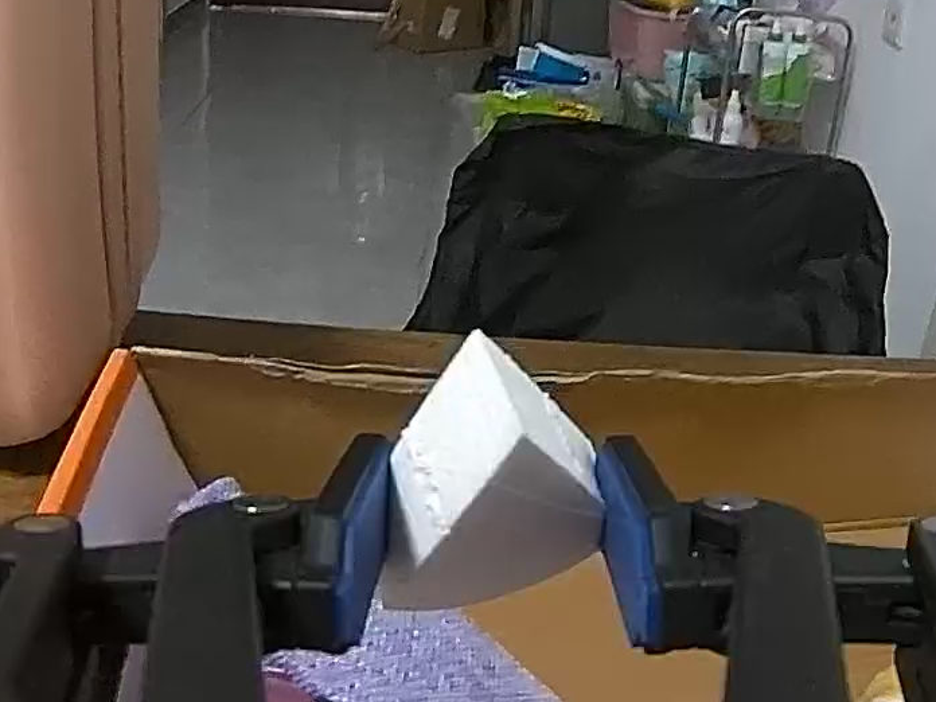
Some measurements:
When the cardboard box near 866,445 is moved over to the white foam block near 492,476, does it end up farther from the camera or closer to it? closer
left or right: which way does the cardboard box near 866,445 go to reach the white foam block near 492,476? left
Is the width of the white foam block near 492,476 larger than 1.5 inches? nope
